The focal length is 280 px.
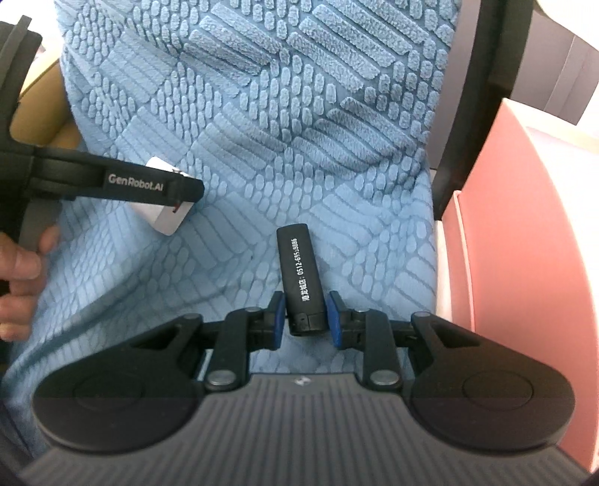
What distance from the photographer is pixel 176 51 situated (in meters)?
0.162

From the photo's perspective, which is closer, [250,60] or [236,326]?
[236,326]

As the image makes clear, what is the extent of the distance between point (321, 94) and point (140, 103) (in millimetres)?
162

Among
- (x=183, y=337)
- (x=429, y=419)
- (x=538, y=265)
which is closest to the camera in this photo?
(x=429, y=419)

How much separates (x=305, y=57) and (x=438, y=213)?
0.609 feet

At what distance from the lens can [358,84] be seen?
164mm

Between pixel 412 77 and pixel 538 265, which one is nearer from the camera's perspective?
pixel 538 265

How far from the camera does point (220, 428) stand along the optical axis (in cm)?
4.1

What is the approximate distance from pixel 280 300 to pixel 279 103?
14.1 centimetres

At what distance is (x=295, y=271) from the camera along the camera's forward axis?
0.491ft

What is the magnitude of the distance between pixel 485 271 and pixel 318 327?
0.119m

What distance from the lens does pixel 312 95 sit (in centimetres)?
17.7

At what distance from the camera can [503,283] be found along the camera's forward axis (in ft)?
0.428

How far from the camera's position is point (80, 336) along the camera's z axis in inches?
7.17

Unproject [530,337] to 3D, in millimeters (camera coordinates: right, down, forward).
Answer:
(108, 50, 93)

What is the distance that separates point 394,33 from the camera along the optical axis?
0.434 feet

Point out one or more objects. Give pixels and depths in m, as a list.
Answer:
- cushion (262,112): 0.191 m
- pink container (524,261): 0.113 m
- black lighter (301,280): 0.146 m

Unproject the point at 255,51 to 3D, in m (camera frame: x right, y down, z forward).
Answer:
(-0.035, -0.128, 0.160)
